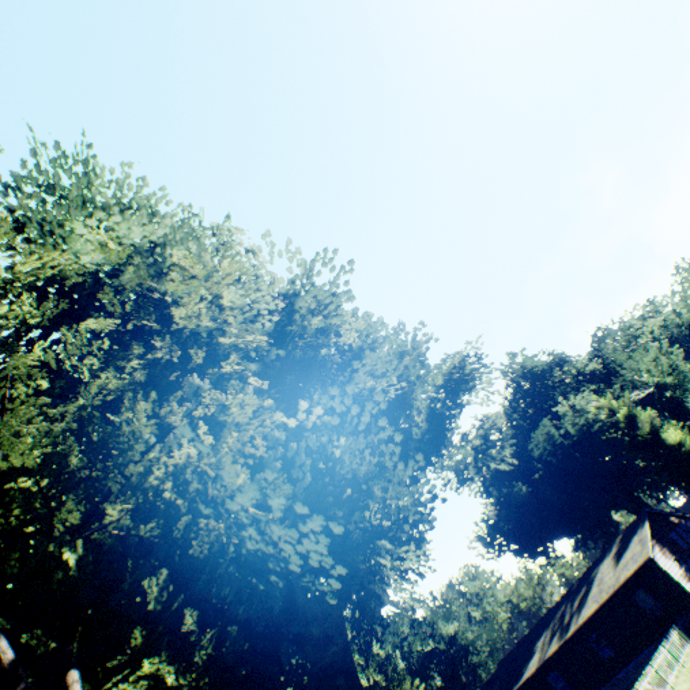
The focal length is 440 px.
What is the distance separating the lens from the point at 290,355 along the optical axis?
26071 mm

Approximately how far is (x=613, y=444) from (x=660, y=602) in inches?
681

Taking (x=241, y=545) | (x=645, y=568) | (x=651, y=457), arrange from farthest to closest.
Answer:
(x=651, y=457), (x=645, y=568), (x=241, y=545)

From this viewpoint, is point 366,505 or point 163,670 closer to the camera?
point 163,670

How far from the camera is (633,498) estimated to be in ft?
139

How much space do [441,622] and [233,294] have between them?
62.4 metres

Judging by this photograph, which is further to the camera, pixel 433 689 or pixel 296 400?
pixel 433 689

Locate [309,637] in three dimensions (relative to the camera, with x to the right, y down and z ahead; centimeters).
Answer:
(-181, 1544, 2264)

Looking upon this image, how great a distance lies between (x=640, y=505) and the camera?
147ft

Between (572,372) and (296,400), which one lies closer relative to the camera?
(296,400)

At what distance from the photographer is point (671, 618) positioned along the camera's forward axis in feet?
85.4

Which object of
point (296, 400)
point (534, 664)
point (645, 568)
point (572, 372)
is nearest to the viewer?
point (296, 400)

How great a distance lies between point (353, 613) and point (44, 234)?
111 feet

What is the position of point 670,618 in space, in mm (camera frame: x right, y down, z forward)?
(20856, 17565, 26080)

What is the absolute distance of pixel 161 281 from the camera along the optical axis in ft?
58.8

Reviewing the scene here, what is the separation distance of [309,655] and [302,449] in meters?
13.5

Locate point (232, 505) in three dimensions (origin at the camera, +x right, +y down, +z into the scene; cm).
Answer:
(-315, 456, 1239)

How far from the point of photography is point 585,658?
29.6 m

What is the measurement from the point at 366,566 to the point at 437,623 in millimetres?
53420

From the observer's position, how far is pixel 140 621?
42.3 feet

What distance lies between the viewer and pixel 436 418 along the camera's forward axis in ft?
113

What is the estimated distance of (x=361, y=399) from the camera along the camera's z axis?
25.0 metres

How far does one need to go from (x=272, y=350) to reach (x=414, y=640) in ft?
190
